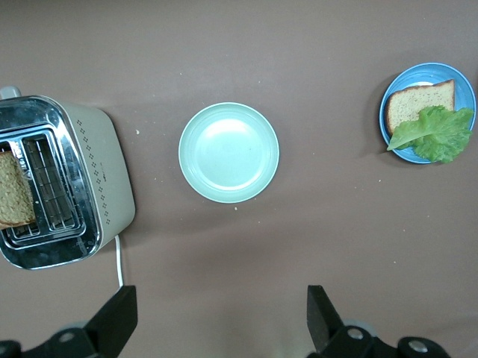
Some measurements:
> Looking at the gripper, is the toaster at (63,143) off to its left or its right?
left
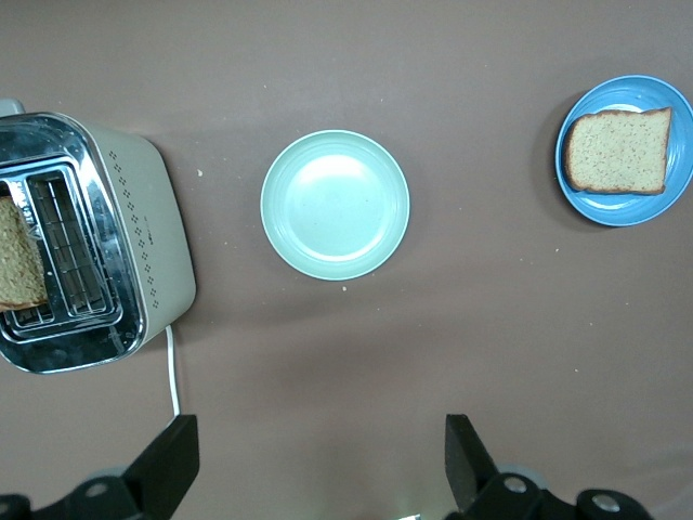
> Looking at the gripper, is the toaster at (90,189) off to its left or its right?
left
